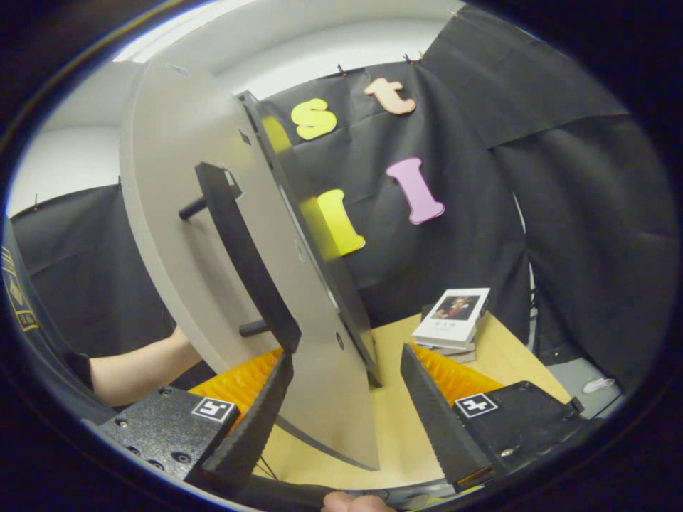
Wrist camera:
Where along the depth axis is the surface at column 400, row 134, counting from the camera, in meters? Return JSON.
Answer: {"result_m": 0.862}
The surface at column 454, row 220: how much farther than the surface at column 208, row 392, in meters? Return JSON.
Answer: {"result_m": 0.782}
What distance separates the surface at column 456, row 104 from the camera, in meters? Return JSON.
Answer: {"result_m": 0.742}
